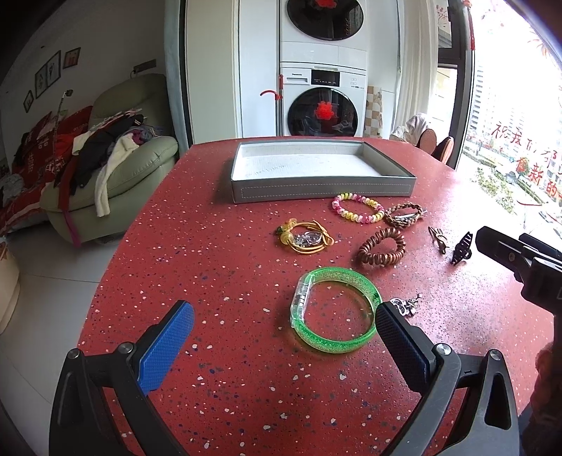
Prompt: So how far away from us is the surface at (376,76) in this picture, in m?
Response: About 1.201 m

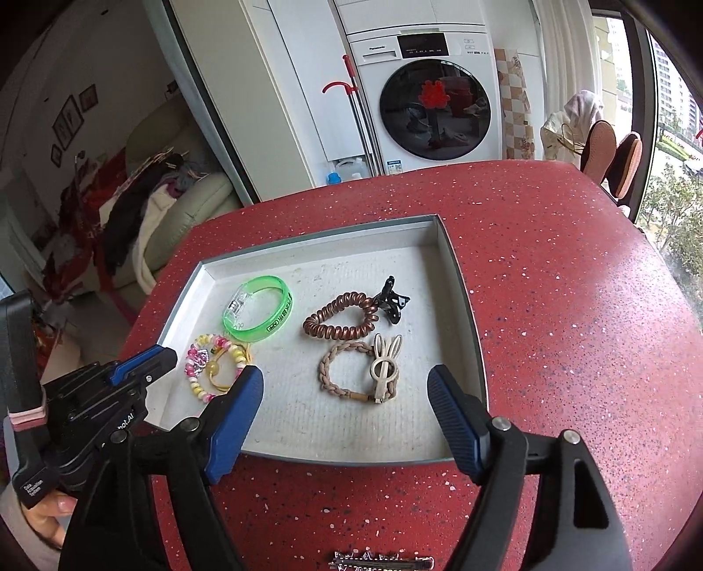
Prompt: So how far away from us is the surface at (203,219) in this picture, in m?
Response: About 0.863 m

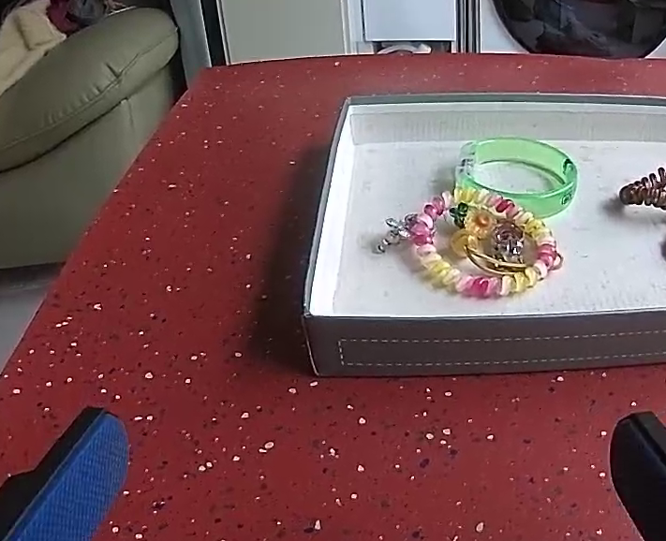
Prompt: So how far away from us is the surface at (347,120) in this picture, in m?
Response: About 0.371 m

